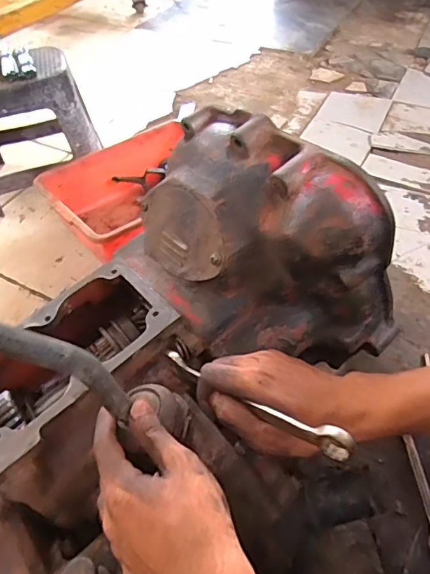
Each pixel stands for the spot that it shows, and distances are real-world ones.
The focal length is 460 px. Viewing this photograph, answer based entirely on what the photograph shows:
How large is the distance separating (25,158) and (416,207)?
1020 mm

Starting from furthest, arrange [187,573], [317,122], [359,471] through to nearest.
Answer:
[317,122]
[359,471]
[187,573]

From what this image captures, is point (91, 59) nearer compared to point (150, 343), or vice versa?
point (150, 343)

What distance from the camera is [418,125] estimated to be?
117.6cm

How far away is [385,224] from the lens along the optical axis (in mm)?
399

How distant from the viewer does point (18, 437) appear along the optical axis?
1.393 ft

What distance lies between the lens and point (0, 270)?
1.002 meters

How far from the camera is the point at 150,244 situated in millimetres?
535

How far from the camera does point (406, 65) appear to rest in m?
1.391

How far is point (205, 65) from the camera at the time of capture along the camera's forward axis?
1.652 metres

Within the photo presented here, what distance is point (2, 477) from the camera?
1.356ft

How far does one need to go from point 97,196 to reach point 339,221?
76.9 centimetres

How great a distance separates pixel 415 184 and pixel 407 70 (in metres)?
0.583

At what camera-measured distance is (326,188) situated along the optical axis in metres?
0.397

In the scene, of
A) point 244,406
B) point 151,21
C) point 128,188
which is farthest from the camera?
point 151,21

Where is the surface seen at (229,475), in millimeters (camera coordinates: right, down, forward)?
(13, 148, 393)

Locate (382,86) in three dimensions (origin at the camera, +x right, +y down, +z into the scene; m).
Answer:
(0.521, -0.622, 1.327)

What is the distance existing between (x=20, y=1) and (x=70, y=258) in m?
1.396

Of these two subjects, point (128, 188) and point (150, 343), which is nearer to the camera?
point (150, 343)

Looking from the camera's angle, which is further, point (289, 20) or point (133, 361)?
point (289, 20)

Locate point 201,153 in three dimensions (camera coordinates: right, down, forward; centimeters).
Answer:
(-1.5, -14.7, 48.7)

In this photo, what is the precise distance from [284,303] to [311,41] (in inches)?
58.85

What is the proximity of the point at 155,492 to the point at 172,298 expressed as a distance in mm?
206
